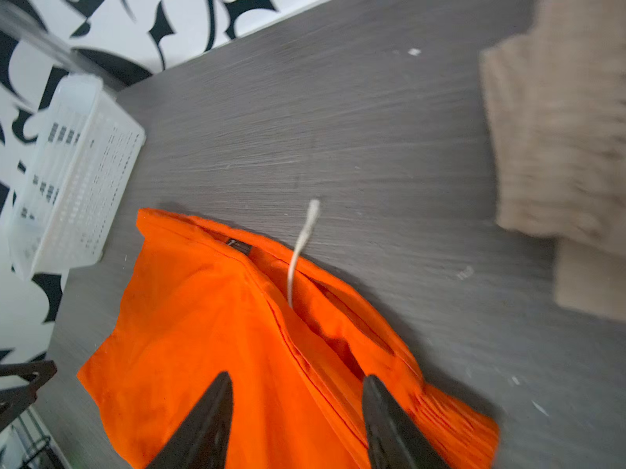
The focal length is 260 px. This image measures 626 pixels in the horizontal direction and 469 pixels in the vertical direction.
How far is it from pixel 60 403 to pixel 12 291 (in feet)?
0.881

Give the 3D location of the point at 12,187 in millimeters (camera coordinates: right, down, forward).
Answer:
(-655, -97, 533)

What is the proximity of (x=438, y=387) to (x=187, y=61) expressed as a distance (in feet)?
2.029

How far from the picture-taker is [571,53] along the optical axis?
0.464 feet

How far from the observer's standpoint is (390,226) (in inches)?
9.77

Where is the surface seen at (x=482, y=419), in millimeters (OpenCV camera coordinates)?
(113, 116, 183)

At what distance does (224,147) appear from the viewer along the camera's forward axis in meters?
0.390

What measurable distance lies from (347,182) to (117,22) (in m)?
0.570

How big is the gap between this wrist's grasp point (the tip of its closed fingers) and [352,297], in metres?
0.153

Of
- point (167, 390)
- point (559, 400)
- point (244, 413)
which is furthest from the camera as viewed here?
point (167, 390)

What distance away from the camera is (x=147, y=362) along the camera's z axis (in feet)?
1.192

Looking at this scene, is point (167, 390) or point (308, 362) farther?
point (167, 390)

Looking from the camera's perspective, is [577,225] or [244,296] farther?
[244,296]

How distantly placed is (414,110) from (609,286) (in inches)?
7.38

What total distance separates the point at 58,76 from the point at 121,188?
35.6cm

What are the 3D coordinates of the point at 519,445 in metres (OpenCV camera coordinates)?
(0.134, 0.129, 0.178)

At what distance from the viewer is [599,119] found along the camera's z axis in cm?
13.1

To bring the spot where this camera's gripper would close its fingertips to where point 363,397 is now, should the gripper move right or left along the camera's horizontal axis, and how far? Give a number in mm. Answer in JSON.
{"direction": "right", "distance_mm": 23}

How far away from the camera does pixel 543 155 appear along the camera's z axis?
0.485ft

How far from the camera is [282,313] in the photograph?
24.5 cm

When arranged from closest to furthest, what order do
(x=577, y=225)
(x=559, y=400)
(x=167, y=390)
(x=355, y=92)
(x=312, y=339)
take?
(x=577, y=225)
(x=559, y=400)
(x=312, y=339)
(x=355, y=92)
(x=167, y=390)

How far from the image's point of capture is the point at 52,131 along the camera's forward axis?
54.1 cm

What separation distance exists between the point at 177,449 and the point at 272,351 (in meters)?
0.219

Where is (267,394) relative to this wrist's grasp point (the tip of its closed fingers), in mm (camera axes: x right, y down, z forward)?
(-38, 96, 160)

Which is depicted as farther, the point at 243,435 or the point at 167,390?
the point at 167,390

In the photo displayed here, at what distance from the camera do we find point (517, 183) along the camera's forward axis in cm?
16.4

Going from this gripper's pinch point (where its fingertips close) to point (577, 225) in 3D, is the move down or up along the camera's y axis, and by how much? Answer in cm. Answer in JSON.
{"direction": "up", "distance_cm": 5.6}
